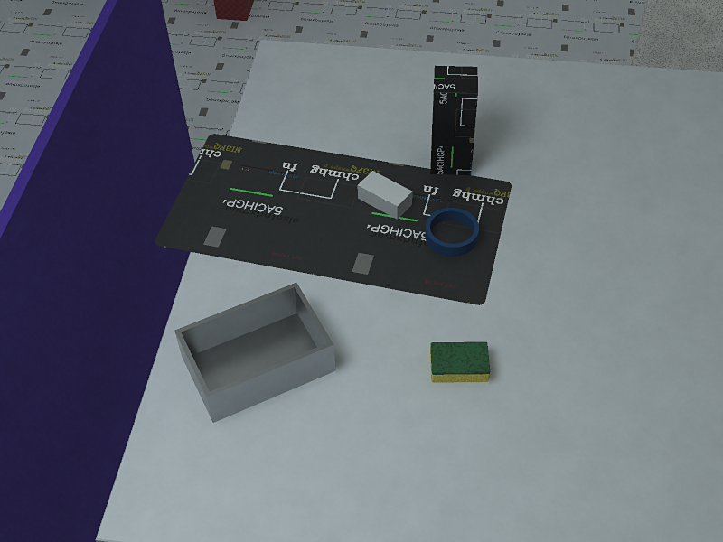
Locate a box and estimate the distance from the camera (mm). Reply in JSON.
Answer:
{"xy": [454, 119], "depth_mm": 1754}

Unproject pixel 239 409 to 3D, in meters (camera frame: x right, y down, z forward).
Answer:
(-0.185, 0.210, 1.539)

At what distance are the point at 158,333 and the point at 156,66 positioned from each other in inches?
23.51

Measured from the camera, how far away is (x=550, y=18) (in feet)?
10.752

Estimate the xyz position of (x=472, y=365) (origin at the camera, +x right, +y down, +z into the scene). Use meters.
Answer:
(0.169, 0.144, 1.554)

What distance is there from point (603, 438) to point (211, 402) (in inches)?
22.82

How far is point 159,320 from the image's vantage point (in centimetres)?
229.4

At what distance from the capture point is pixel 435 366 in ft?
5.100

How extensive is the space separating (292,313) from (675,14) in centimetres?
155.4

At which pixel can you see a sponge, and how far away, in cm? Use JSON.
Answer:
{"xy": [459, 362], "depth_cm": 155.8}

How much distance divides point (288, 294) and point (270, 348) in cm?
9.1

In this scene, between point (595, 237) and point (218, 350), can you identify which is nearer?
point (218, 350)

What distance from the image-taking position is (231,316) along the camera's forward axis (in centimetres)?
158.6

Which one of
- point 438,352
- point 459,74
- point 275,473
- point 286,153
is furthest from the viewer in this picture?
point 286,153

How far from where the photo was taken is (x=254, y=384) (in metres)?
1.511

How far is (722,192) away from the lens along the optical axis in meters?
1.813

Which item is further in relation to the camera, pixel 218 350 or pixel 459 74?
pixel 459 74

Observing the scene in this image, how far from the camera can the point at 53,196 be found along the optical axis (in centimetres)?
166.0

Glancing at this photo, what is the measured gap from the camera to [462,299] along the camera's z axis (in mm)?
1672
